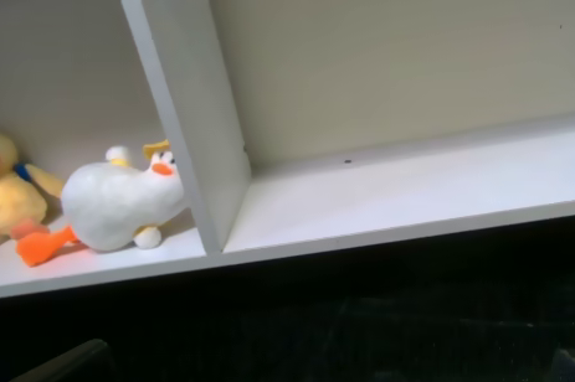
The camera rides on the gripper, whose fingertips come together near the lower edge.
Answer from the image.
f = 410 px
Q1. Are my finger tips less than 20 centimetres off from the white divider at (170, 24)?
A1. no

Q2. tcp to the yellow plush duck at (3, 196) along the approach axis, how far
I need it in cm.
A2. It's 30.4 centimetres.

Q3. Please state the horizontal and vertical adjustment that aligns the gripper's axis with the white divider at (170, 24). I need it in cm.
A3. The sideways and vertical offset from the gripper's axis to the white divider at (170, 24) is 10.0 centimetres left and 6.8 centimetres up.

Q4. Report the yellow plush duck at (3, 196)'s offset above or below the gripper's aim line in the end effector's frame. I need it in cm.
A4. In gripper coordinates, the vertical correction needed to align with the yellow plush duck at (3, 196) is 9.2 centimetres down.

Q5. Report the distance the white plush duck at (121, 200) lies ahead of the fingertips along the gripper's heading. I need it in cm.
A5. I'd say 22.7 centimetres.

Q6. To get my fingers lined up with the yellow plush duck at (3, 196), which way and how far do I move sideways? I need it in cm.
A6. For the yellow plush duck at (3, 196): 31.9 centimetres left.

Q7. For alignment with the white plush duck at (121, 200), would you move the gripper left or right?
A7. Left, I think.

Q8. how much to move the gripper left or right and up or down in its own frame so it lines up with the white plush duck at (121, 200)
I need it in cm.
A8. Aligning the claw with the white plush duck at (121, 200) in the end effector's frame takes 15.6 centimetres left and 6.0 centimetres down.

